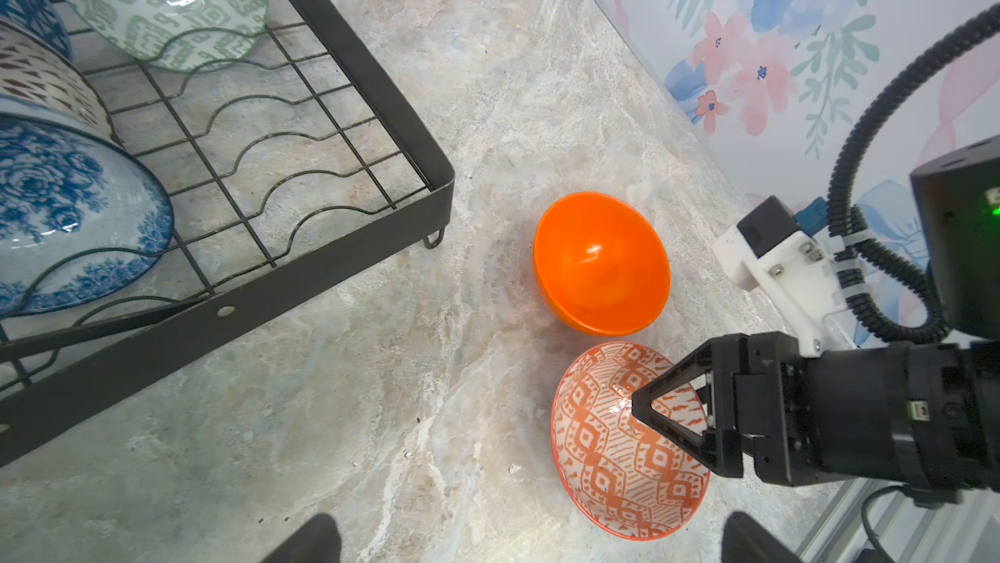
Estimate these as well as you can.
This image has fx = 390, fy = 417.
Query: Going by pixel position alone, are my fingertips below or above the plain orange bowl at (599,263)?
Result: below
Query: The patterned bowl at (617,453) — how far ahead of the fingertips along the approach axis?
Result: 15.1 cm
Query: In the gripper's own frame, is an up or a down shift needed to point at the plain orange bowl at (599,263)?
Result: down
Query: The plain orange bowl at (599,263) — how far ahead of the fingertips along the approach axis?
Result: 26.3 cm
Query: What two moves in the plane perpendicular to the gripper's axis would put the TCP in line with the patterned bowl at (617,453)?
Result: right by 6.5 cm; down by 12.9 cm
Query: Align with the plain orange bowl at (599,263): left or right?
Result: right
